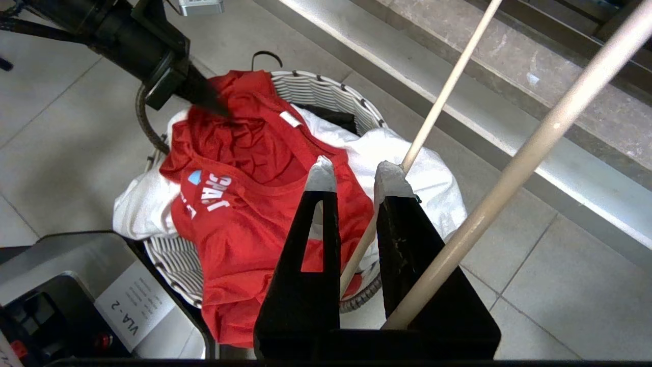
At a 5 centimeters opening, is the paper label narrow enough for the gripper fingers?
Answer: no
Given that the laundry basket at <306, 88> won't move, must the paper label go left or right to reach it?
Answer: right
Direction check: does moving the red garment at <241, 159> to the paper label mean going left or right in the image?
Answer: left
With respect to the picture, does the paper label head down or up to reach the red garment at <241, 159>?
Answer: up
